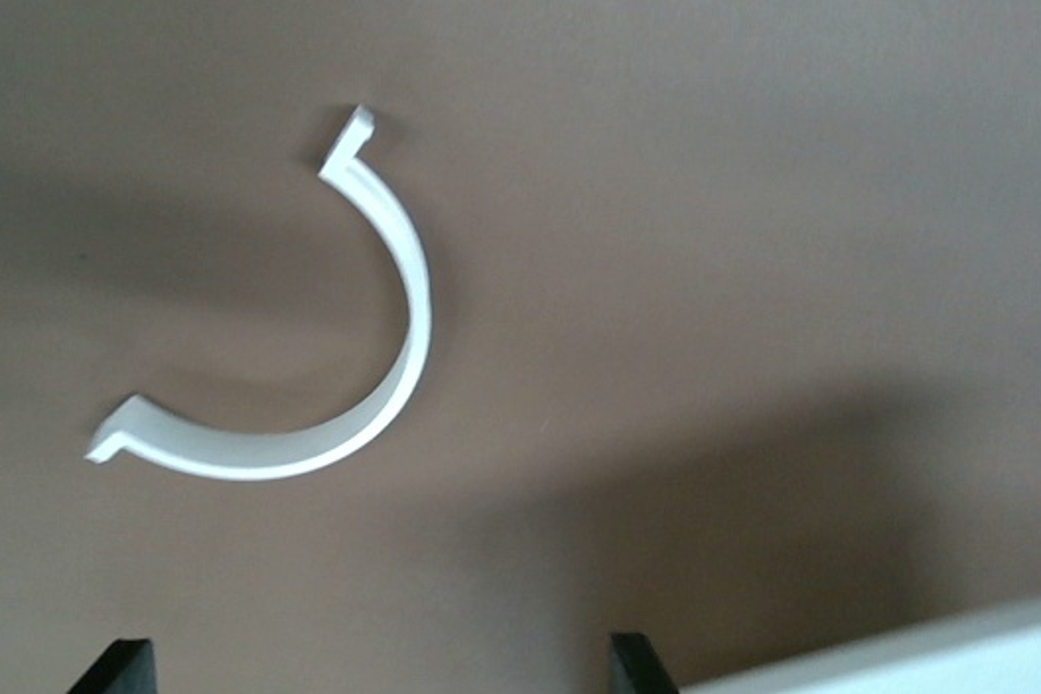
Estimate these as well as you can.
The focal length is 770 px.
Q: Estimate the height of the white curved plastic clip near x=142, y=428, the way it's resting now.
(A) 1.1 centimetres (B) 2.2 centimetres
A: B
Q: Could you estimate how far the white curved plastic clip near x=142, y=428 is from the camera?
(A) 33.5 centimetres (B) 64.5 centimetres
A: A
